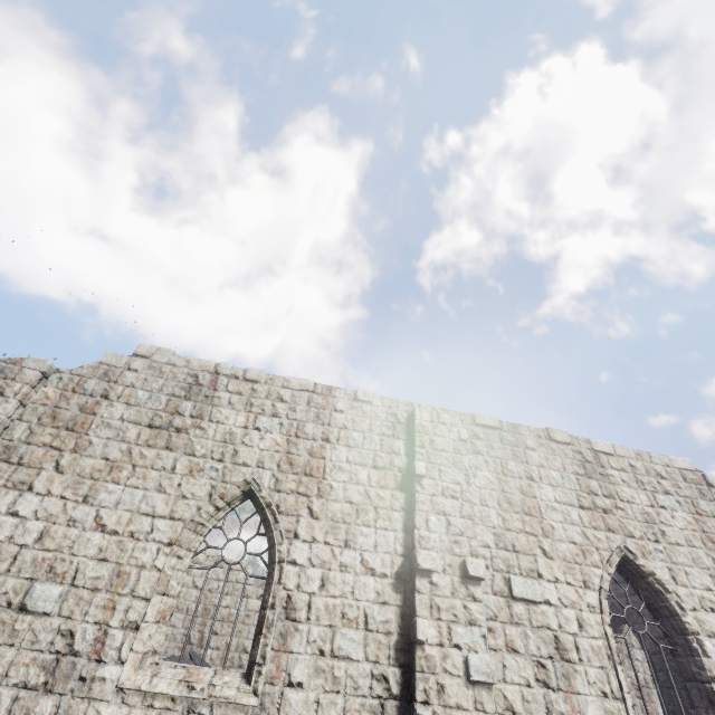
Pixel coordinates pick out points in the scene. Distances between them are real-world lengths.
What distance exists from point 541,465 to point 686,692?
4.69 meters

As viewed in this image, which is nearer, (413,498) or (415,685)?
(415,685)

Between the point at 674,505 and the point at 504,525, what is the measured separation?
15.6 ft

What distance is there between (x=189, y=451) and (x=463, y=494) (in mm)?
5934

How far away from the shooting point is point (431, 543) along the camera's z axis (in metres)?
7.00

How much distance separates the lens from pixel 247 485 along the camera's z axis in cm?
741

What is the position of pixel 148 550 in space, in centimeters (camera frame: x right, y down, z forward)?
(-377, 347, 643)

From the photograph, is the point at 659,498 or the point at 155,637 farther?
the point at 659,498

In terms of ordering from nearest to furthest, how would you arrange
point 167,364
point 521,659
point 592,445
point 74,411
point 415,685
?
point 415,685 → point 521,659 → point 74,411 → point 167,364 → point 592,445

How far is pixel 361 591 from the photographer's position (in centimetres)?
657

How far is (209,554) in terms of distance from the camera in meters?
14.7

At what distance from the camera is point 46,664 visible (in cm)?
533

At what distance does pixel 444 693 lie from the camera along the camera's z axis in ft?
18.4

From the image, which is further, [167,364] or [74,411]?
[167,364]

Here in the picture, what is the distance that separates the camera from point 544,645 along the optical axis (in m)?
6.52

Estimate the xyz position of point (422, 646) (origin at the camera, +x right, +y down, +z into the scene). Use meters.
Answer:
(1.09, 4.81, 5.95)

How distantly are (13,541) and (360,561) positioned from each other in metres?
6.03

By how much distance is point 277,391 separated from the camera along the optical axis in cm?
884

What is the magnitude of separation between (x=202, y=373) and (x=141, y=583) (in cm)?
439

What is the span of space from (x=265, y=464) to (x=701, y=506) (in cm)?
1071

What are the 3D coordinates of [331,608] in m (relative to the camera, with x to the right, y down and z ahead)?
(-0.47, 4.45, 6.34)

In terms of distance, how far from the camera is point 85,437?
7352mm

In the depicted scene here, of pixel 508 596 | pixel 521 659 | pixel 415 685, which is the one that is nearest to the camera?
pixel 415 685
